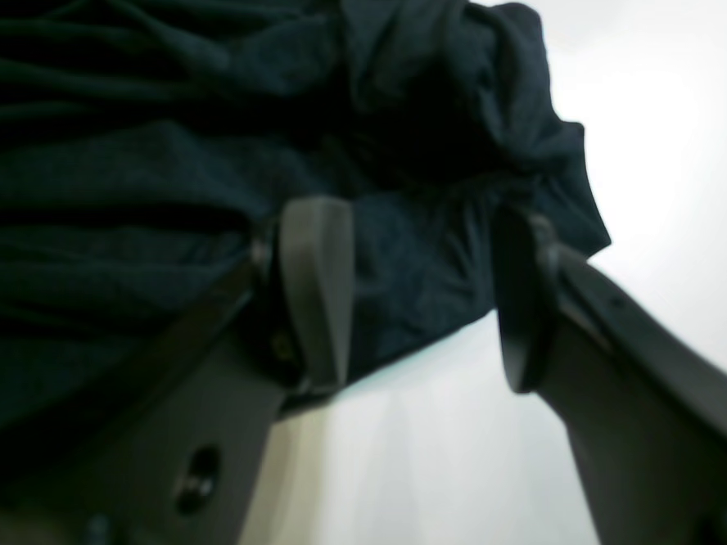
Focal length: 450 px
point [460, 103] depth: 14.6 cm.
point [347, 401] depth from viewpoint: 16.7 cm.
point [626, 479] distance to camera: 6.3 cm.
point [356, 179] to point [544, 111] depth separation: 3.2 cm.
